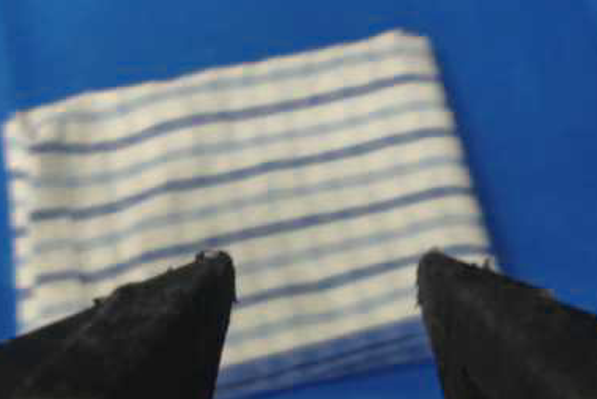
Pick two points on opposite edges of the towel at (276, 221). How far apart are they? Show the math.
Real span: about 18.2 cm
Edges: (17, 274), (469, 183)
Span in the image = sqrt((469 - 17)^2 + (274 - 183)^2) = 461 px
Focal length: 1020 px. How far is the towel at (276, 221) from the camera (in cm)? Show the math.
Distance from the camera = focal length * real span / span in the image = 1020 * 18.2 / 461 = 40.3 cm
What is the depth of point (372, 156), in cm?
41.6
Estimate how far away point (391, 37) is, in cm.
43.7
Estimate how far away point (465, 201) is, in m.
0.41
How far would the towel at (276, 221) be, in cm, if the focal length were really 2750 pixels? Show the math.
Distance from the camera = focal length * real span / span in the image = 2750 * 18.2 / 461 = 108.6 cm
